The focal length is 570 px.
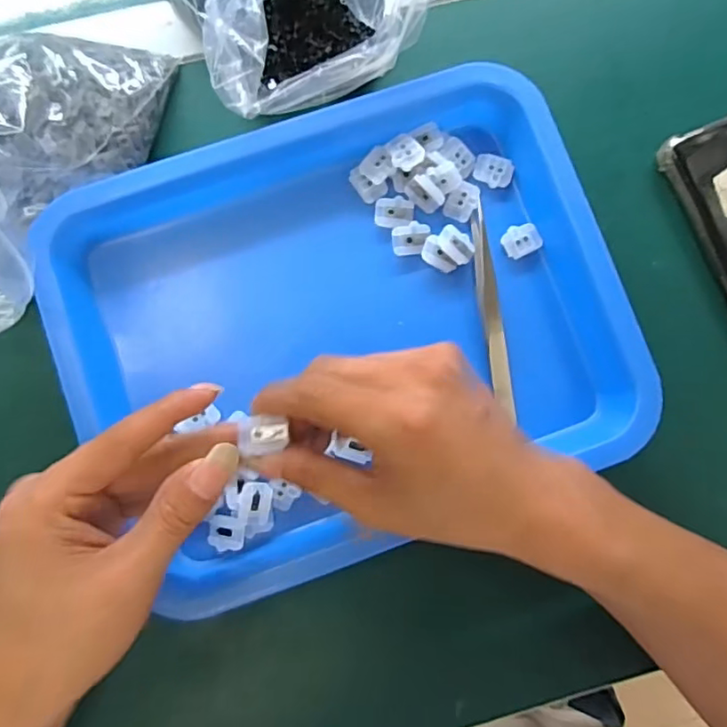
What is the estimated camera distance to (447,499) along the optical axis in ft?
0.708

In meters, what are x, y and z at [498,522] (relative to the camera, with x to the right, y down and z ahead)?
(0.054, 0.063, 0.227)

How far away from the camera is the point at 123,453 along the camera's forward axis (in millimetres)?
216

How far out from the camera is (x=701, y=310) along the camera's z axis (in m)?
0.328

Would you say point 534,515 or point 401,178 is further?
point 401,178

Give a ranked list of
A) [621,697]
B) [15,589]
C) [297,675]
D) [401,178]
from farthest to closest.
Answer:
[621,697]
[401,178]
[297,675]
[15,589]

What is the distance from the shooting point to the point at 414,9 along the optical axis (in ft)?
0.991

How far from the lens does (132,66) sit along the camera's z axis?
31.3 centimetres

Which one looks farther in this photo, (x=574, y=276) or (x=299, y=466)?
(x=574, y=276)

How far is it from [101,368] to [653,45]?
367 millimetres

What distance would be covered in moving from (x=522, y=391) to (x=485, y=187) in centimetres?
11.9

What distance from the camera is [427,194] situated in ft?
1.039

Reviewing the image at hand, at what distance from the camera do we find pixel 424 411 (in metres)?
0.205

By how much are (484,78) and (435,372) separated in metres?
0.185

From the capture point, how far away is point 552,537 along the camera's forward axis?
9.13 inches

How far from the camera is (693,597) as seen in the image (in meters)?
0.242

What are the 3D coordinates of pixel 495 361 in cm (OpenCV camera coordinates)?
(7.2, -0.1, 31.2)

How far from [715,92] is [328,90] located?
0.226 meters

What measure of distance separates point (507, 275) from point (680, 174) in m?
0.117

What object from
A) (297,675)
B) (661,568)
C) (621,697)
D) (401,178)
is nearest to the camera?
(661,568)

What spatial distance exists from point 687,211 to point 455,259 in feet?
0.462

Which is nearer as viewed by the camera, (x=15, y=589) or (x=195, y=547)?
(x=15, y=589)

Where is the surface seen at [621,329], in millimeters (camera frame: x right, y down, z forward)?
(134, -18, 297)
